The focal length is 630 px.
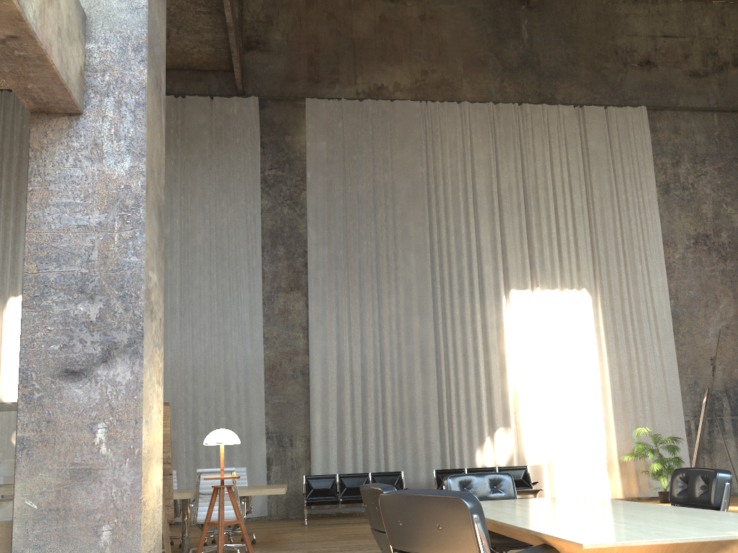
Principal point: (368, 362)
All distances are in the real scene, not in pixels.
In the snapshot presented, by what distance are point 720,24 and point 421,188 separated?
8634mm

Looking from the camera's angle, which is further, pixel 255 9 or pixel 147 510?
pixel 255 9

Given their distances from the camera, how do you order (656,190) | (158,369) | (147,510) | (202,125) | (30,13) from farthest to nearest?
(656,190), (202,125), (158,369), (147,510), (30,13)

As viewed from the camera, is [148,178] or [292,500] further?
[292,500]

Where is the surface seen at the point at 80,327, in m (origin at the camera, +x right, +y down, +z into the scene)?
(-1.77, -0.21, 3.88)

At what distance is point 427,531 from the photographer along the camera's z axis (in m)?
2.62

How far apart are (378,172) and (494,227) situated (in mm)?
2703

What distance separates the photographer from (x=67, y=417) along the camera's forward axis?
3783 mm

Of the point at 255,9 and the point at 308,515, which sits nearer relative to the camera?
the point at 308,515

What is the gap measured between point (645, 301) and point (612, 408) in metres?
2.50

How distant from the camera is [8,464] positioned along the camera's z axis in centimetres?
2934

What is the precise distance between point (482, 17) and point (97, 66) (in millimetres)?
12579

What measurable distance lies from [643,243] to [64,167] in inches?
497

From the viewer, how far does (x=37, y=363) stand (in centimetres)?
382

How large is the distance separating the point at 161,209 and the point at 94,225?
2.12ft

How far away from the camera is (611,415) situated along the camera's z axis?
13.0 m

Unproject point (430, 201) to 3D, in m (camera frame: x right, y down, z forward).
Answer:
(1.29, -3.37, 13.30)

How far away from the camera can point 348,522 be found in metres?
11.0

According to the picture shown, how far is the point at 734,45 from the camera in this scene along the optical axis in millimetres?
15037

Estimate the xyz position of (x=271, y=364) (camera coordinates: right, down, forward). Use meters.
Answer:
(-1.94, 0.05, 12.58)

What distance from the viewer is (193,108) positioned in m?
13.1

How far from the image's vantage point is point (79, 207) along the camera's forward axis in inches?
157

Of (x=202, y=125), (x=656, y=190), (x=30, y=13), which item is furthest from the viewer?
(x=656, y=190)
